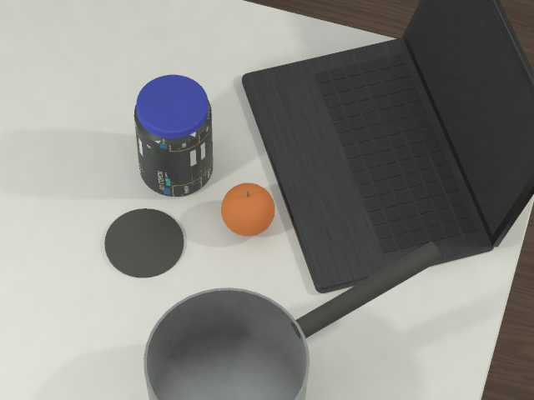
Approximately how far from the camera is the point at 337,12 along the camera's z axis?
3.005 m

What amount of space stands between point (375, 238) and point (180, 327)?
0.841 feet

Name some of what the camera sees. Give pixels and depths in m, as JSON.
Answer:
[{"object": "jar", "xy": [173, 135], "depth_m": 1.777}]

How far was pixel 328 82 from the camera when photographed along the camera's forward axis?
6.424 feet

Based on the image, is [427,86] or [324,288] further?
[427,86]

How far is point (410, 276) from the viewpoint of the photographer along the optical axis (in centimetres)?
170.2

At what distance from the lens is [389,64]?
6.472 ft

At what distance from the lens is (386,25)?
2989 mm

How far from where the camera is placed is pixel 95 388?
5.737 ft

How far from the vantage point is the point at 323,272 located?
71.48 inches

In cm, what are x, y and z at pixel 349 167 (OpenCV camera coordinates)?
(9.6, -3.8, 189.3)

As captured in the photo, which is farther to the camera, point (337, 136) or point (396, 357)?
point (337, 136)

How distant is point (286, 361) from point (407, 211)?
0.768 feet

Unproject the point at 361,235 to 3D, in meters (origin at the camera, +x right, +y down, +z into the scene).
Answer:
(0.107, 0.040, 1.843)

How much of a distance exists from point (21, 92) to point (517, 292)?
1056 mm

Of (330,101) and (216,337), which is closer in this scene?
(216,337)

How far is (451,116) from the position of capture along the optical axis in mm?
1898

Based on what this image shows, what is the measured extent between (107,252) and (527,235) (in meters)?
1.103
